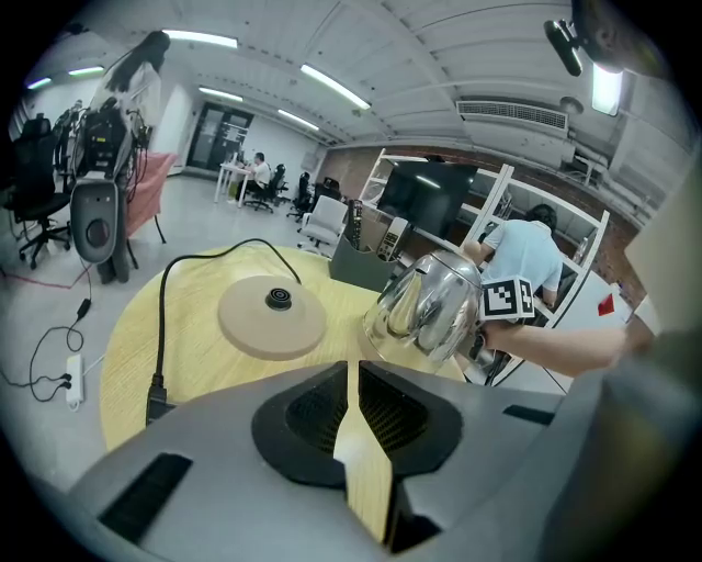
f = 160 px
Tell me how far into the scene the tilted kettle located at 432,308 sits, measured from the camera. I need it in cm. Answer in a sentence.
In camera coordinates, the tilted kettle located at 432,308 has a depth of 19 cm.
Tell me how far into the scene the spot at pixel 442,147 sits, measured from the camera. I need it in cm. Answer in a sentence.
In camera coordinates, the spot at pixel 442,147 has a depth of 218 cm.
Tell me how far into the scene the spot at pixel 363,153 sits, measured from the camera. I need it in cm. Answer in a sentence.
In camera coordinates, the spot at pixel 363,153 has a depth of 383 cm.
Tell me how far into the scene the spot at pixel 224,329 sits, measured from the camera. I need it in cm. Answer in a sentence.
In camera coordinates, the spot at pixel 224,329 has a depth of 16 cm.
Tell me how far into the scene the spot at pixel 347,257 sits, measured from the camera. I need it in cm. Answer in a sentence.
In camera coordinates, the spot at pixel 347,257 has a depth of 40 cm.
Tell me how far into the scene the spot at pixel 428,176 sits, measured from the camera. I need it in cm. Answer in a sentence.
In camera coordinates, the spot at pixel 428,176 has a depth of 148 cm.
